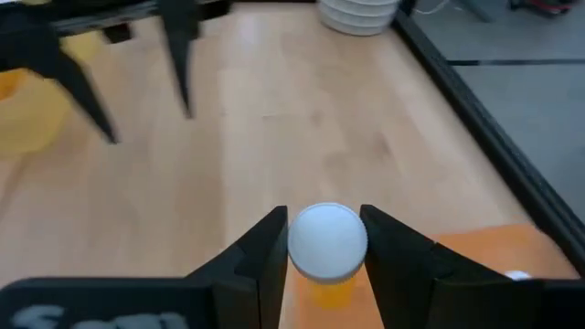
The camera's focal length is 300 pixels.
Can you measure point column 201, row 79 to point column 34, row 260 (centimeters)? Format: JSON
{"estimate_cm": 26}

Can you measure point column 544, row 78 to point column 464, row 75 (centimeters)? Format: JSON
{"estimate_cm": 59}

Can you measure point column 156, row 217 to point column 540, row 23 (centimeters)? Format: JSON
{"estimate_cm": 348}

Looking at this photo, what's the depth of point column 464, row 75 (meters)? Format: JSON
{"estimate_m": 1.95}

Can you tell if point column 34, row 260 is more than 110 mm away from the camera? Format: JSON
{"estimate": true}

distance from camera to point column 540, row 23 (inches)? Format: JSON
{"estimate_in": 101}

